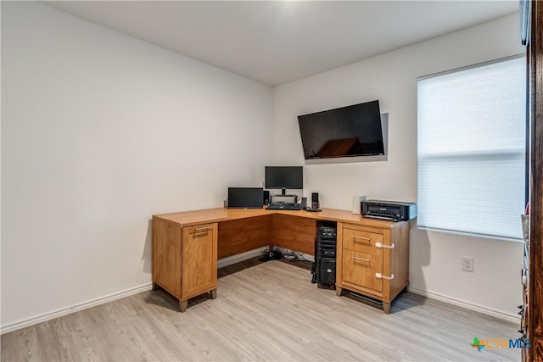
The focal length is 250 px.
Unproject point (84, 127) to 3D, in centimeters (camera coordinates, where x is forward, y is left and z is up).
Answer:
(216, 160, 46)

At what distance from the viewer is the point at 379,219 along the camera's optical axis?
7.78 ft

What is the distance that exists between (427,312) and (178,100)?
3147 millimetres

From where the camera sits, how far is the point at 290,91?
361cm

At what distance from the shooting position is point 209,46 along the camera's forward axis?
259 centimetres

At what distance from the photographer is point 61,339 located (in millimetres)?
1765

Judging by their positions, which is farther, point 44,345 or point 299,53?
point 299,53

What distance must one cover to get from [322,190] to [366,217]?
875 millimetres

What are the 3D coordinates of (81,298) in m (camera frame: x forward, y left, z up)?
(2.15, 1.62, -1.00)

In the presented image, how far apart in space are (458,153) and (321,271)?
1.68 metres

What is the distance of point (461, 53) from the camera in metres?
2.23

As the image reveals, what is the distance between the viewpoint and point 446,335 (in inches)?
72.6

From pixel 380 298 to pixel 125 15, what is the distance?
10.5ft

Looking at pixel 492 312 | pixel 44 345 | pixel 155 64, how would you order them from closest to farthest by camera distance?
pixel 44 345
pixel 492 312
pixel 155 64

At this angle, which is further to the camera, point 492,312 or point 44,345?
point 492,312

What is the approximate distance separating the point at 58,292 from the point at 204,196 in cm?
151

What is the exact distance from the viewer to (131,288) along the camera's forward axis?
243cm

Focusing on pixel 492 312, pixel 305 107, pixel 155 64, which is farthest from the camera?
pixel 305 107

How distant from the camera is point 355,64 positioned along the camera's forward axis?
2.92m

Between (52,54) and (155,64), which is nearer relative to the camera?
(52,54)

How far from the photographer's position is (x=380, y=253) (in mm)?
2156

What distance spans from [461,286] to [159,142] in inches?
125

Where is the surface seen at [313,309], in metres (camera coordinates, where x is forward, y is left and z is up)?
(2.18, -0.36, -1.11)
